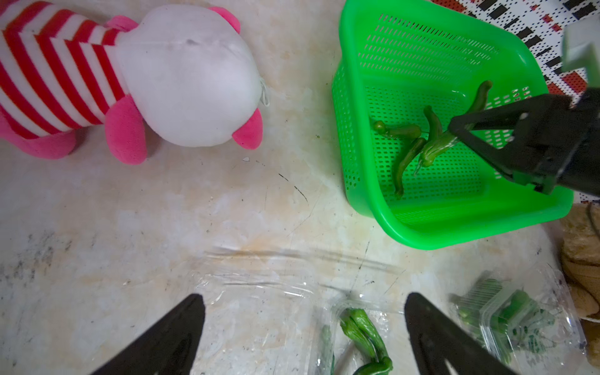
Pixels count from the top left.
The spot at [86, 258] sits 181 mm from the camera.
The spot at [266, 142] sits 256 mm from the camera.
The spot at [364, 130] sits 189 mm from the camera.
